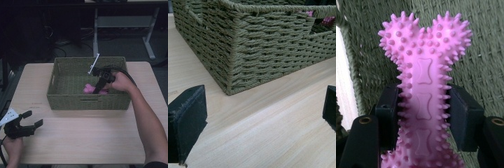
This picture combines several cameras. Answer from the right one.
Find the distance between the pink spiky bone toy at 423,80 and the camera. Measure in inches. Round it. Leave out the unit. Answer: 3
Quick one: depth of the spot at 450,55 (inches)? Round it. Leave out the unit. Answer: 3
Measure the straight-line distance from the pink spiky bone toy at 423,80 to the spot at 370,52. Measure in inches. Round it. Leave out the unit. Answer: 5
